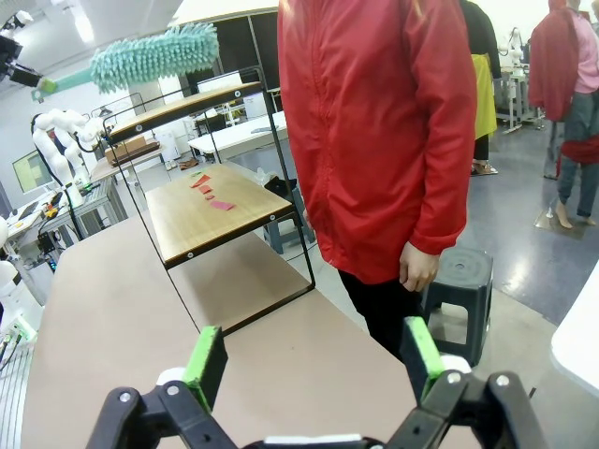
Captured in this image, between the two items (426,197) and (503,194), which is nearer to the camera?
(426,197)

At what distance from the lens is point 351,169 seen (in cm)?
56.0

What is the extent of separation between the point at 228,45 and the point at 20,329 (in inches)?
283.12

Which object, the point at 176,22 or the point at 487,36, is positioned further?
the point at 176,22

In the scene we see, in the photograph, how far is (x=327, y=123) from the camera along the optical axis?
22.77 inches

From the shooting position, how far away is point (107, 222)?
249.4cm

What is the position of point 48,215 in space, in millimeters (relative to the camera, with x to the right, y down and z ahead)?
(-1841, -127, 1974)

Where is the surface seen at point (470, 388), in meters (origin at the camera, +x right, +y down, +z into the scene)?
(0.054, 0.049, 0.089)

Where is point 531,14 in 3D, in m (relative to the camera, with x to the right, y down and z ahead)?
(2.998, -2.831, 2.910)

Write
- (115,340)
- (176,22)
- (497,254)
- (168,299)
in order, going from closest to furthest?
(115,340) → (168,299) → (497,254) → (176,22)

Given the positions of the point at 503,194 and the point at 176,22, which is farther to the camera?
the point at 176,22

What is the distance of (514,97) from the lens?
337.0 cm

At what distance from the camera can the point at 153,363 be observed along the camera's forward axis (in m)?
0.481

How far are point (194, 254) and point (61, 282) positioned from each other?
0.670 m

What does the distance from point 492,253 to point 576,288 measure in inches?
21.79

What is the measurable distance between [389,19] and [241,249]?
54.9 centimetres

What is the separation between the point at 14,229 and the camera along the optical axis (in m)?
1.824

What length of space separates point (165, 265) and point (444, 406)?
1.350ft

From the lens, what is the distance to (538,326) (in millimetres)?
1183

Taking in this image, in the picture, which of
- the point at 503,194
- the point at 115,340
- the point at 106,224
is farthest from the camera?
the point at 106,224

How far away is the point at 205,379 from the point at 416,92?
0.486 meters

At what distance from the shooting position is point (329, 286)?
1.858 metres

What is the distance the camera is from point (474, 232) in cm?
192.9
